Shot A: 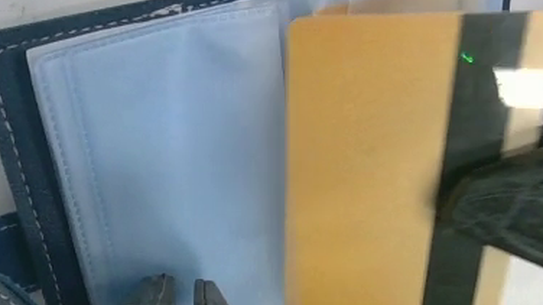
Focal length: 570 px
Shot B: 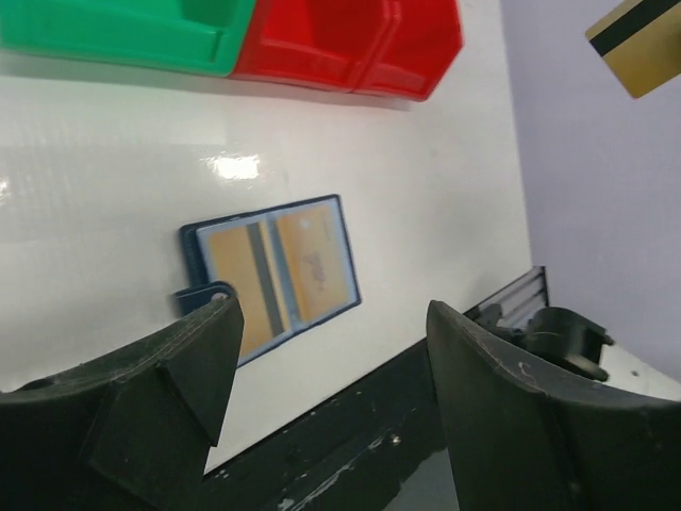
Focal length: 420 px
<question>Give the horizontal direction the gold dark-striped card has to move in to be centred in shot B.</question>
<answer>left</answer>
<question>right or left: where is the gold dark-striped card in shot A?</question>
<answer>right</answer>
